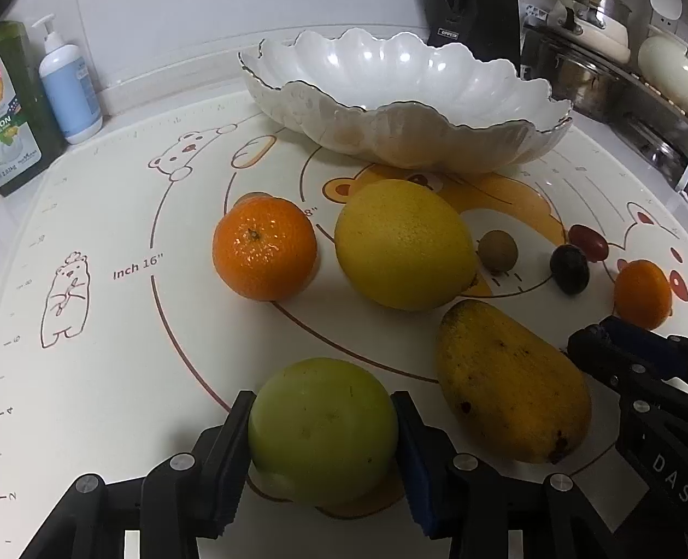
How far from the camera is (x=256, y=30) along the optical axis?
0.37 meters

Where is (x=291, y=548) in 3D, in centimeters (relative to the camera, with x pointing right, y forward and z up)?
(-1.7, 9.0, -9.5)

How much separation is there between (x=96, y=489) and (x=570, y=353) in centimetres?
19.9

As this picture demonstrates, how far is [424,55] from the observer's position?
0.33 metres

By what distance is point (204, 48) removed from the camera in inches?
14.08

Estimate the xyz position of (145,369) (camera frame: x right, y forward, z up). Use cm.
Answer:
(-9.2, 13.1, -4.0)

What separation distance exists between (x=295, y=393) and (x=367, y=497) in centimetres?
5.5

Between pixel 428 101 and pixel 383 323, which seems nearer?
pixel 383 323

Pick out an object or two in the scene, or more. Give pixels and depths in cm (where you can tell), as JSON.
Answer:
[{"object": "bear-print mat", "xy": [107, 357], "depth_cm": 13.3}, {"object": "small brown fruit", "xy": [497, 252], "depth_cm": 16.7}, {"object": "large yellow lemon", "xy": [403, 244], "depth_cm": 12.3}, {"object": "green apple", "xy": [321, 428], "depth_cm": 8.3}, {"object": "mango", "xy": [510, 385], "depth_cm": 10.0}, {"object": "pump bottle", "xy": [69, 84]}]

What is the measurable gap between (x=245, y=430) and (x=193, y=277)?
10.5 cm

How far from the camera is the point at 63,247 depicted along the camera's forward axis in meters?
0.18

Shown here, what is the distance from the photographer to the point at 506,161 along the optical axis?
19.2 centimetres

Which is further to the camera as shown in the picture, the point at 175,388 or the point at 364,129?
the point at 364,129

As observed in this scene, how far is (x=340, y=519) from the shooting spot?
9.9 cm

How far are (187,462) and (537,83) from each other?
387mm

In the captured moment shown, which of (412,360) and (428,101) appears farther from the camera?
(428,101)

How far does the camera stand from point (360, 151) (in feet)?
0.68

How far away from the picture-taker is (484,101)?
1.008 feet
